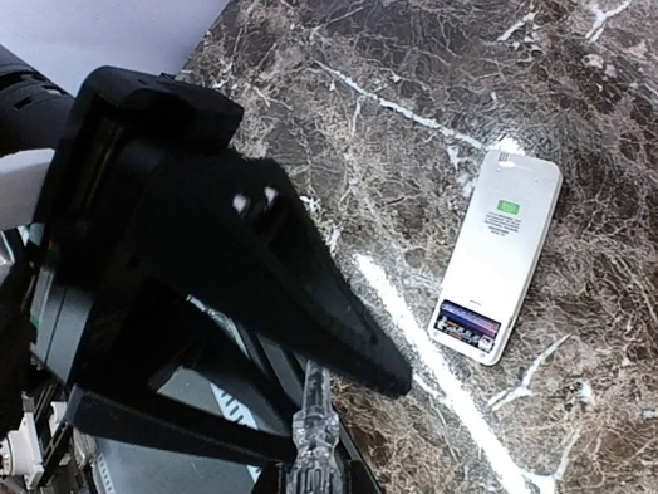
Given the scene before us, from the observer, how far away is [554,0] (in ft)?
0.891

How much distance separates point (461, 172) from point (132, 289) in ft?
0.847

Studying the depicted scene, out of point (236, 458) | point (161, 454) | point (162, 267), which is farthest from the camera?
point (161, 454)

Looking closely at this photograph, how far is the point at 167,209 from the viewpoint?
0.081 meters

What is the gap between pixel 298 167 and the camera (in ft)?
1.341

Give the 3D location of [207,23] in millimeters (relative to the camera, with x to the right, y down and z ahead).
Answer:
(-186, -351, 595)

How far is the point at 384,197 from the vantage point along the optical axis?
1.125ft

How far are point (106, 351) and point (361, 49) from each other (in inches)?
14.37

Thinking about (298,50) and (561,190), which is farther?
(298,50)

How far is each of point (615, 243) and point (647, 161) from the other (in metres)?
0.058

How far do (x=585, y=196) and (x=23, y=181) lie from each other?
29.0 cm

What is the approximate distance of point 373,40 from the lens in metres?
0.377

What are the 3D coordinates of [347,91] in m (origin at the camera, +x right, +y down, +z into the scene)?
(0.018, -0.146, 0.387)

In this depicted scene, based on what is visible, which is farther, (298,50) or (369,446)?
(298,50)

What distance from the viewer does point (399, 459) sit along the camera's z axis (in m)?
0.293

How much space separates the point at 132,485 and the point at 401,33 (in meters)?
0.656

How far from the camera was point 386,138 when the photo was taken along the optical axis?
0.351m

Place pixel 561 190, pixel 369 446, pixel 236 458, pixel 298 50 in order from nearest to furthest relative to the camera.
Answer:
pixel 236 458 < pixel 561 190 < pixel 369 446 < pixel 298 50

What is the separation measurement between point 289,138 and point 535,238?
0.264 meters

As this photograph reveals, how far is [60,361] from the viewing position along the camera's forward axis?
0.095 meters

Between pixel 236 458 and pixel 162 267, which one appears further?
pixel 236 458

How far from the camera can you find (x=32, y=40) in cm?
48.3

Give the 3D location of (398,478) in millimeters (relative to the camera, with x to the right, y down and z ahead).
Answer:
(54, 173, 290)
